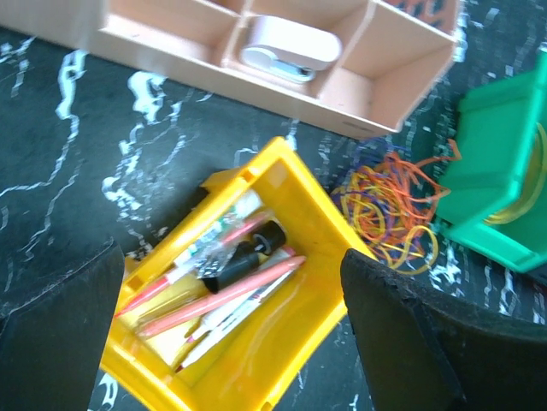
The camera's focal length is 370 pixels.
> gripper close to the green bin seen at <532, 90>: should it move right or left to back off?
Left.
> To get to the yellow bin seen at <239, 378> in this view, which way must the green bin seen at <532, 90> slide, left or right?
Left.
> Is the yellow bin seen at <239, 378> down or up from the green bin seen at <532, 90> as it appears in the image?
Down.
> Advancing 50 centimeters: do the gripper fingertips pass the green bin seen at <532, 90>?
Yes.
